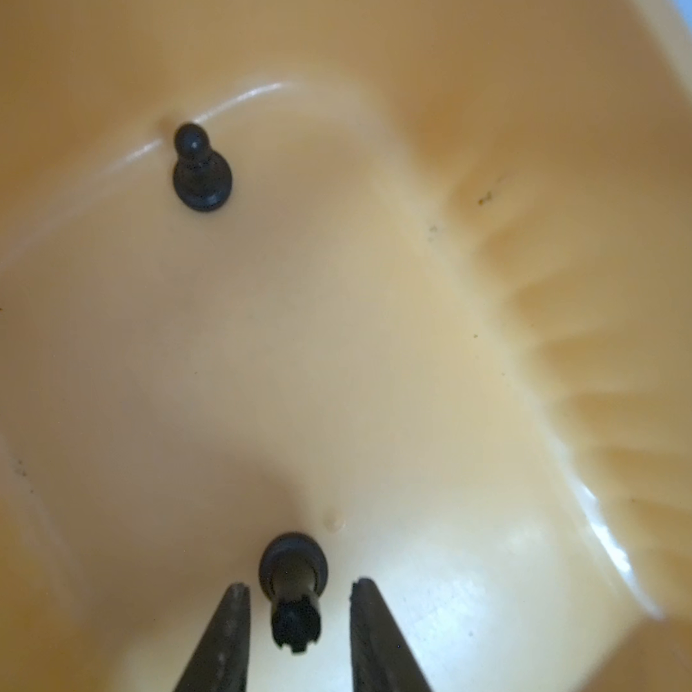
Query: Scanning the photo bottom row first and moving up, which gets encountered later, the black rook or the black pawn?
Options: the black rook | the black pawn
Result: the black pawn
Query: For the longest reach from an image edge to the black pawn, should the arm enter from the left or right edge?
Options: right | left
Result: right
